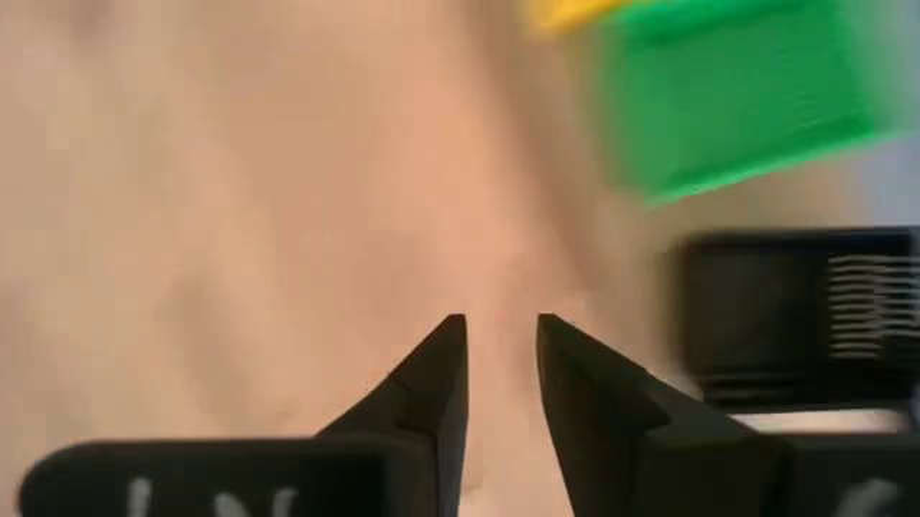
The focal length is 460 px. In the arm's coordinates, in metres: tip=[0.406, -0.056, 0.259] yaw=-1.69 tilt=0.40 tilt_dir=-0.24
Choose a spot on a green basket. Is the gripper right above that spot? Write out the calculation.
Green basket: pixel (742, 94)
Where the gripper would land: (452, 293)
Offset right in the image ≈ 0.207 m
Offset up in the image ≈ 0.147 m
Image right, in the arm's axes = (cos(yaw), sin(yaw)) = (cos(-1.69), sin(-1.69)) = (-0.119, -0.993)
Image up, in the arm's axes = (-sin(yaw), cos(yaw)) = (0.993, -0.119)
Move = offset right × image right + offset up × image up = 0.207 × (-0.119, -0.993) + 0.147 × (0.993, -0.119) = (0.121, -0.223) m
Goal = tip + move = (0.406, -0.056) + (0.121, -0.223) = (0.527, -0.279) m
Distance to move = √(0.121² + (-0.223)²) = 0.254 m
Lined up (within 0.02 m)? 0.254 ≥ 0.02, so no
